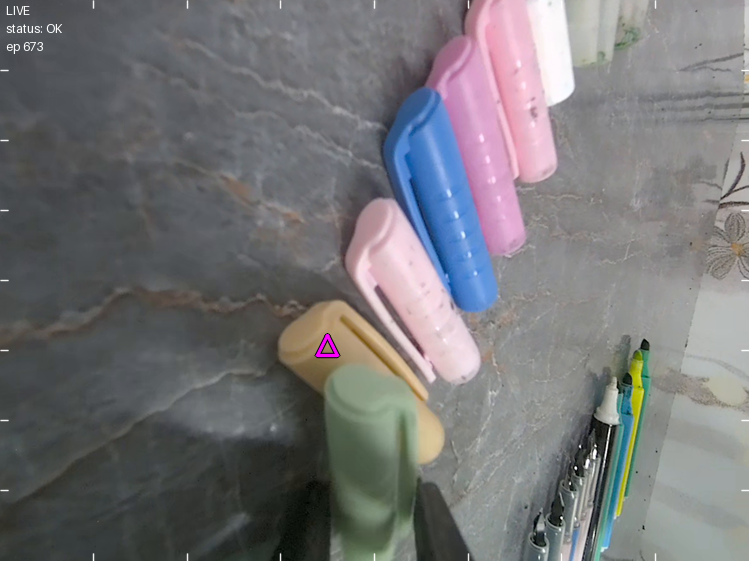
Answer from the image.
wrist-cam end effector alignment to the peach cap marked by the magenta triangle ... Left: 0.7 cm / up: 3.8 cm.
